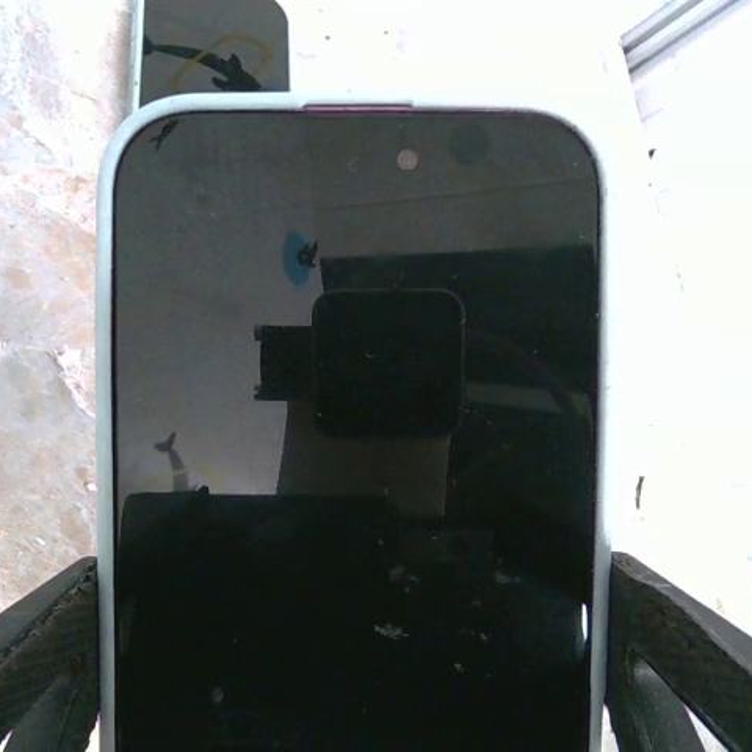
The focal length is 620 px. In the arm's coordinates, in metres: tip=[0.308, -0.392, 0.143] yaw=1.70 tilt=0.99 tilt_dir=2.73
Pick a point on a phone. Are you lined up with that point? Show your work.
Phone: pixel (354, 555)
Spot straight below the gripper: (353, 590)
Offset right in the image ≈ -0.006 m
Offset up in the image ≈ 0.005 m
Image right, in the arm's axes = (cos(yaw), sin(yaw)) = (cos(1.70), sin(1.70)) = (-0.129, 0.992)
Image up, in the arm's axes = (-sin(yaw), cos(yaw)) = (-0.992, -0.129)
Move = offset right × image right + offset up × image up = -0.006 × (-0.129, 0.992) + 0.005 × (-0.992, -0.129) = (-0.004, -0.007) m
New position = tip + move = (0.308, -0.392) + (-0.004, -0.007) = (0.304, -0.399) m
Distance to move = √((-0.004)² + (-0.007)²) = 0.008 m
Lined up (within 0.02 m)? 0.008 < 0.02, so yes
